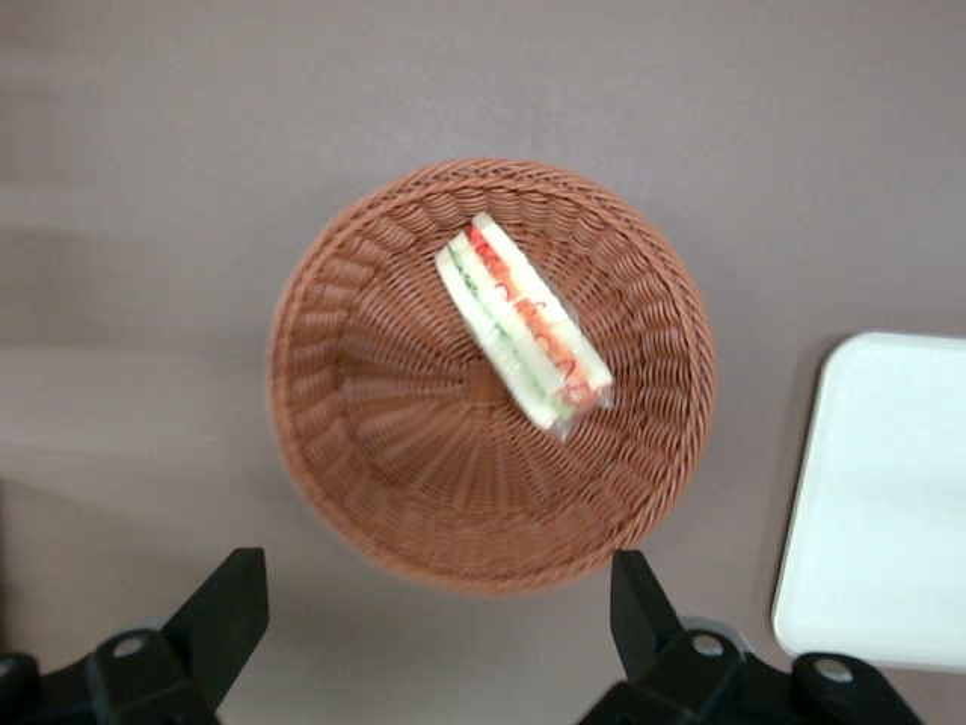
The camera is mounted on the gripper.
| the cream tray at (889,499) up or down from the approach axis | down |
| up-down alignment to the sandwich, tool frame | 0.05 m up |
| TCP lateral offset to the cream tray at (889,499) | 0.33 m to the right |
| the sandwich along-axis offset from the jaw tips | 0.18 m |
